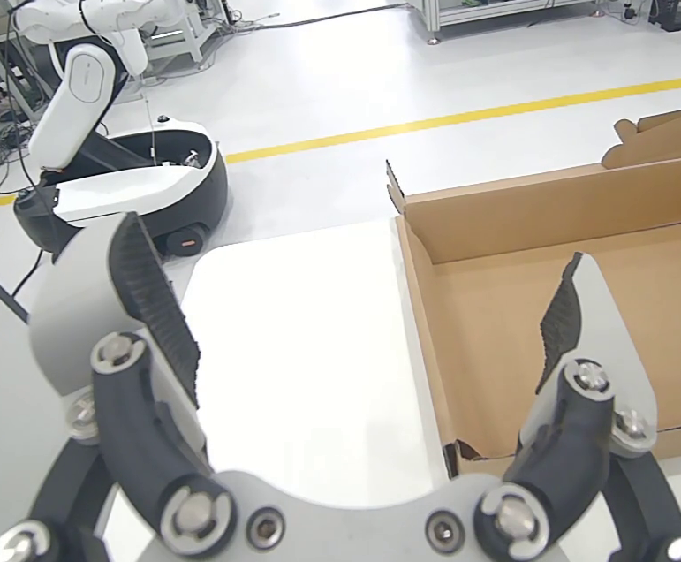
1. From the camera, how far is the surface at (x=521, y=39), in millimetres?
2504 mm
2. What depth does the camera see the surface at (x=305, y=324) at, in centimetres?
40.7 cm
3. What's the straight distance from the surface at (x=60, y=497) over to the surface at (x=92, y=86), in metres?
1.559 m
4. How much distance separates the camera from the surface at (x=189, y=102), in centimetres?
278.3 cm
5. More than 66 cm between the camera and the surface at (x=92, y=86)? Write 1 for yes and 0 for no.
1
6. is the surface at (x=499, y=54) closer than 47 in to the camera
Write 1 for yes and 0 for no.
0
